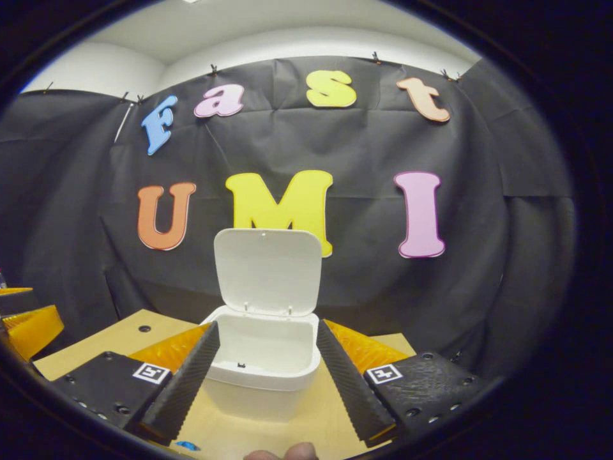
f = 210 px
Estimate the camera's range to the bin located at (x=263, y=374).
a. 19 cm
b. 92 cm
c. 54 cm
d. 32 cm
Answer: a.
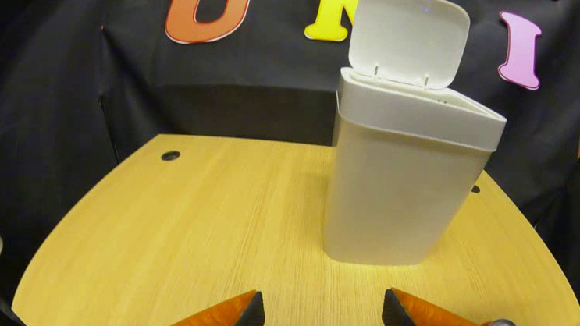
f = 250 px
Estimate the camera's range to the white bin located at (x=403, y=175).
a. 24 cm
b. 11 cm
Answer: a.
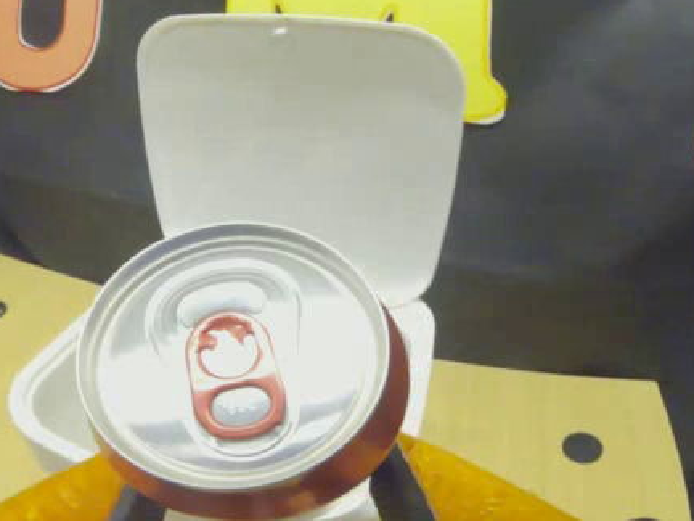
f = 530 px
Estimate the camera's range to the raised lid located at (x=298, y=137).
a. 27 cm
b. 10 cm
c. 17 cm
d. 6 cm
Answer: a.
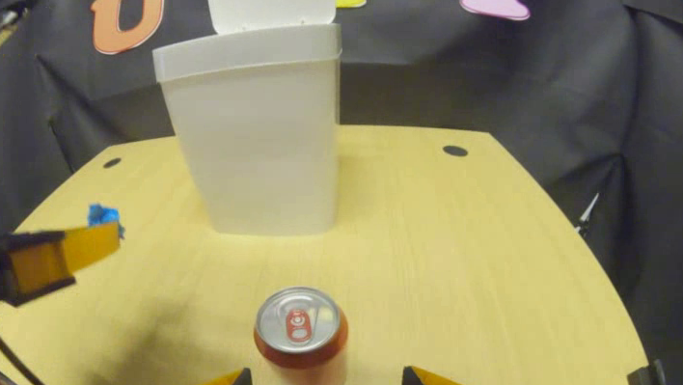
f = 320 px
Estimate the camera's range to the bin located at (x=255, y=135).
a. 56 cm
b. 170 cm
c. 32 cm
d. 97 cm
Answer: c.
